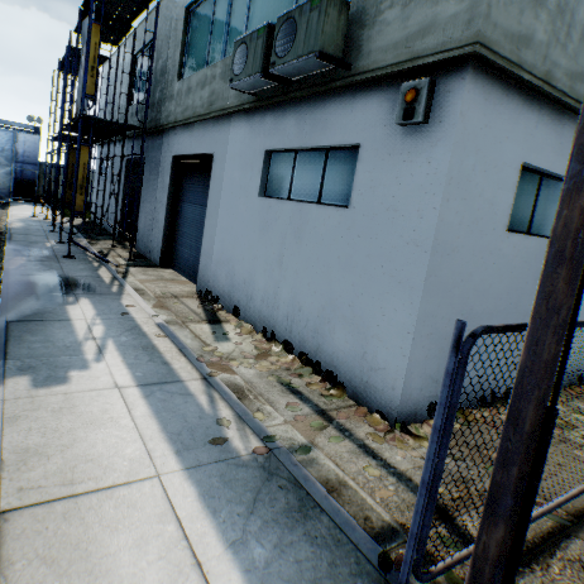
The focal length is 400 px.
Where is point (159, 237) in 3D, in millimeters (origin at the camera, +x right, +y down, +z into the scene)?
(-4829, -2034, 14200)

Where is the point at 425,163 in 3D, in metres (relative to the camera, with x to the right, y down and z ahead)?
(1.77, -1.74, 5.46)

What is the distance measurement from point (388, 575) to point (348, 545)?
1.21 feet

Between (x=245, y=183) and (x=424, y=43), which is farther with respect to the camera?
(x=245, y=183)

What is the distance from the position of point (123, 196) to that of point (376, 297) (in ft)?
55.4

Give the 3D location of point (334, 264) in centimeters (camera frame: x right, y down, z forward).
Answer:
(69, -49, 688)

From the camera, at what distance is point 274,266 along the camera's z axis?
828 cm

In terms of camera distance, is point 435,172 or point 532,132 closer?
point 435,172

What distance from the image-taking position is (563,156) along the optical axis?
6.77 meters

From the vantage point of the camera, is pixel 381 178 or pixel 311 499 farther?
pixel 381 178

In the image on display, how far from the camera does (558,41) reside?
221 inches

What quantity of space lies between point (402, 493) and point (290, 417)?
165cm

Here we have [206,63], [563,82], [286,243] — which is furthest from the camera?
[206,63]

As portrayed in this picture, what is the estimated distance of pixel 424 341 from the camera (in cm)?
584

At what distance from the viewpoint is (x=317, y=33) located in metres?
5.84

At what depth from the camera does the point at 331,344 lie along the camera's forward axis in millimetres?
6934

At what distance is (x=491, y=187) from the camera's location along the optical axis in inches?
230

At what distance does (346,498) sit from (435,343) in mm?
2584

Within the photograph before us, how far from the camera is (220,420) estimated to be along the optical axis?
528 centimetres

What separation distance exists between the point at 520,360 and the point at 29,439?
4608mm

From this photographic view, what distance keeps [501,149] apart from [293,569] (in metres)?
5.58

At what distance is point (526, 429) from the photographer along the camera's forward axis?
2.96 metres

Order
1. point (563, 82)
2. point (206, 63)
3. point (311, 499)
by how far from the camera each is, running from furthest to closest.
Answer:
1. point (206, 63)
2. point (563, 82)
3. point (311, 499)
